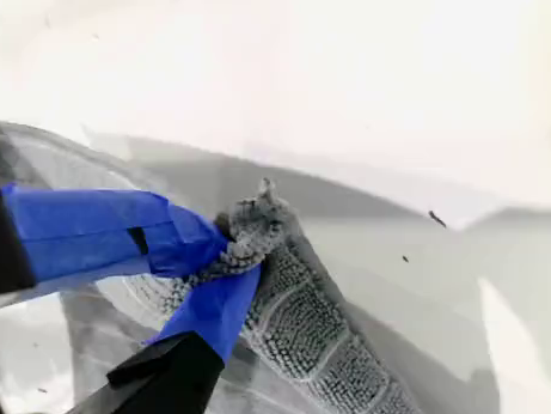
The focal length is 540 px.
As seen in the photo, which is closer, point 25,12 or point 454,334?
point 454,334

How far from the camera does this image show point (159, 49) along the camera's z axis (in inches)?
9.98

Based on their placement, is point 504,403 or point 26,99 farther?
point 26,99

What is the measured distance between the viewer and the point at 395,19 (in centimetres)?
18.4

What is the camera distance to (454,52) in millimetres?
175

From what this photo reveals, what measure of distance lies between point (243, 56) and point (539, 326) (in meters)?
0.15

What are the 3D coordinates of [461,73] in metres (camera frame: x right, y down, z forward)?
(0.061, -0.044, 0.175)

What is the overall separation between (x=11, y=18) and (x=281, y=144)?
200 millimetres

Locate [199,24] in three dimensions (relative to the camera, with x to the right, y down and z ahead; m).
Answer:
(-0.033, -0.079, 0.236)

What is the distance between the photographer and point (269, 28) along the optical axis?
215 mm

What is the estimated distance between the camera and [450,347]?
0.20 meters

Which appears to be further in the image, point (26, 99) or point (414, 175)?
point (26, 99)

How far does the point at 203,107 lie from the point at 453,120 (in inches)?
4.48

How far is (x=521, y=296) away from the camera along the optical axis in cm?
17.9

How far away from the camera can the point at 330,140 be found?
0.686 ft

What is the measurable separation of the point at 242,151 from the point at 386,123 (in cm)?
7.0

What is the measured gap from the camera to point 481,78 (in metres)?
0.17
